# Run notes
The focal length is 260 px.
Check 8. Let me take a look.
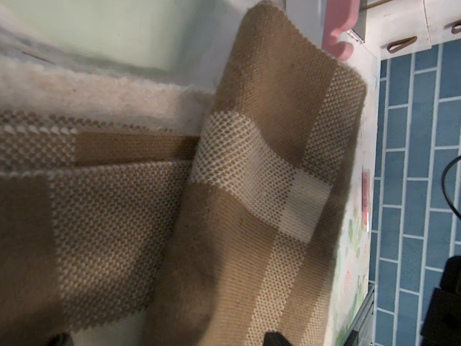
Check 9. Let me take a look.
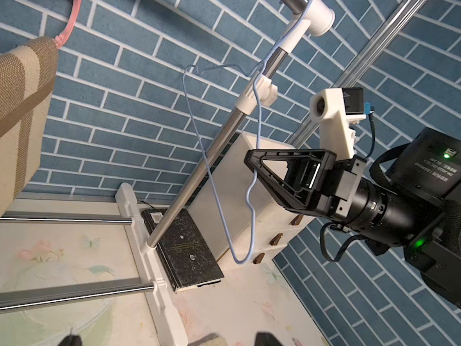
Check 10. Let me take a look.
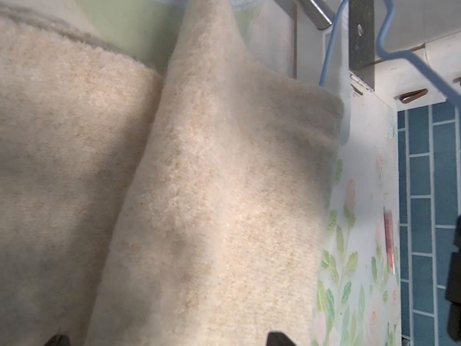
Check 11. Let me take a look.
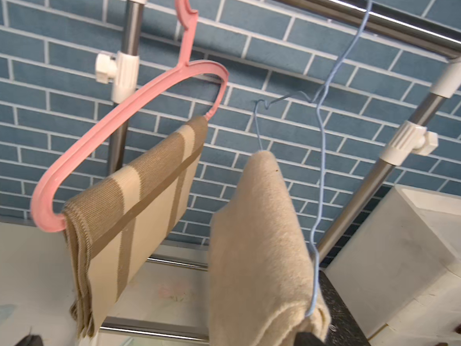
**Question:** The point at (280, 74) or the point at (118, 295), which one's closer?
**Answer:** point at (118, 295)

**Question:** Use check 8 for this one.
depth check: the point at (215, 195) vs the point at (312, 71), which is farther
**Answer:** point at (312, 71)

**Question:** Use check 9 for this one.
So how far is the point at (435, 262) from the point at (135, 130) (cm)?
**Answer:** 51.1

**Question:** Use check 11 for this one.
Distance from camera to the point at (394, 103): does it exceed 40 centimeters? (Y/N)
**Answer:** Y.

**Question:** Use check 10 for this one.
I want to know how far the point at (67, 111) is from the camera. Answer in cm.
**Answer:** 10.7

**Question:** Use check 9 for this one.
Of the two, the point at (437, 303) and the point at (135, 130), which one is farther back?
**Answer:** point at (437, 303)

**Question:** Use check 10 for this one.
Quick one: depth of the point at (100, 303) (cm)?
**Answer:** 9.8

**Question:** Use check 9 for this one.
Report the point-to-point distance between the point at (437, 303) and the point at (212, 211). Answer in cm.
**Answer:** 53.2

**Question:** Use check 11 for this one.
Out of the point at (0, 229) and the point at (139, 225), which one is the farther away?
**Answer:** point at (0, 229)

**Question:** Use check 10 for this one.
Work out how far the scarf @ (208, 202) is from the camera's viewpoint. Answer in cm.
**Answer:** 12.8

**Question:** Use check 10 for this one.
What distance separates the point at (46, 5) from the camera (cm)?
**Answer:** 11.0

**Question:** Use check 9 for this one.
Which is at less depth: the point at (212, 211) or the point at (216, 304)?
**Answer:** point at (216, 304)

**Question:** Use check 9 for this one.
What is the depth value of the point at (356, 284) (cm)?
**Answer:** 80.2

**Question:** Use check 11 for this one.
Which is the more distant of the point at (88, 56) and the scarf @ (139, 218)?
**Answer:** point at (88, 56)

